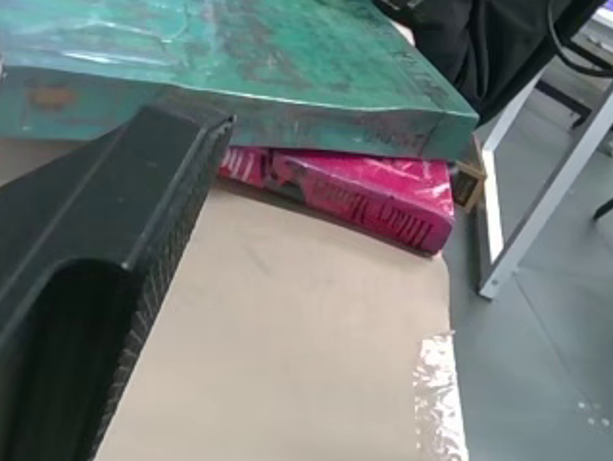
Check whether the distance from the camera to pixel [302, 118] exceeds 9 in. (Y/N) -> Y
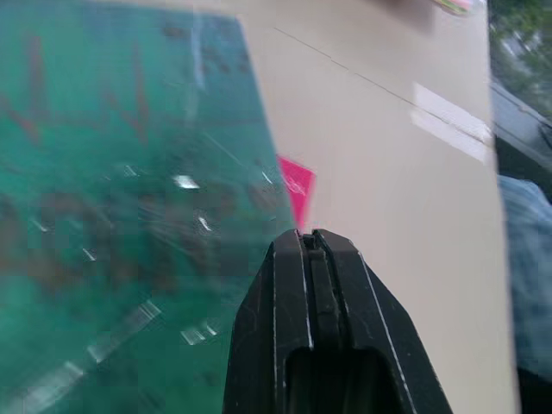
Check whether the distance from the camera to pixel [152, 172] exceeds 2.7 in. (Y/N) -> Y
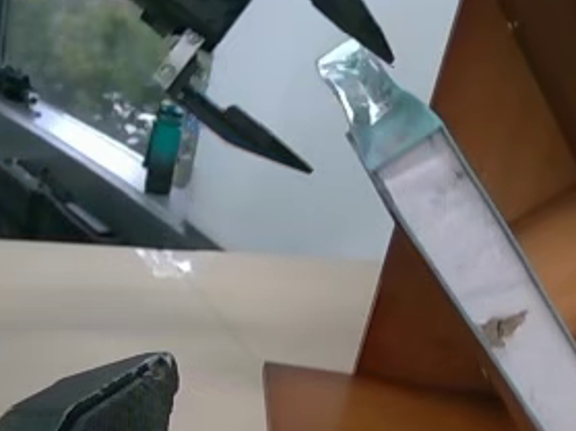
Check whether the distance from the camera to pixel [405, 170] exceeds 17 in. (Y/N) -> N
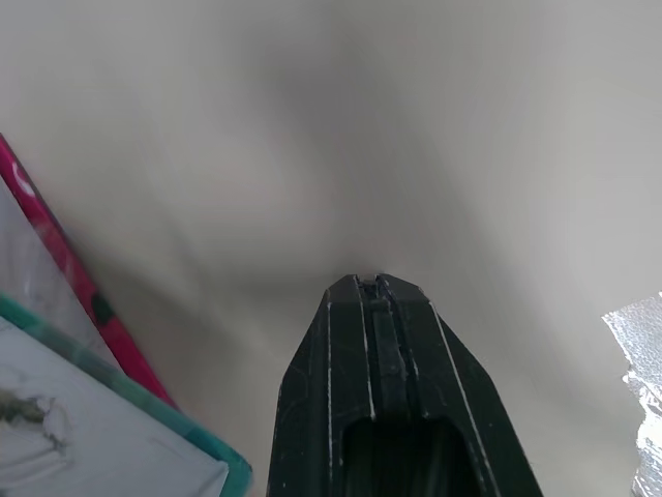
Check whether the distance from the camera to pixel [183, 311] exceeds 10 in. (Y/N) -> N
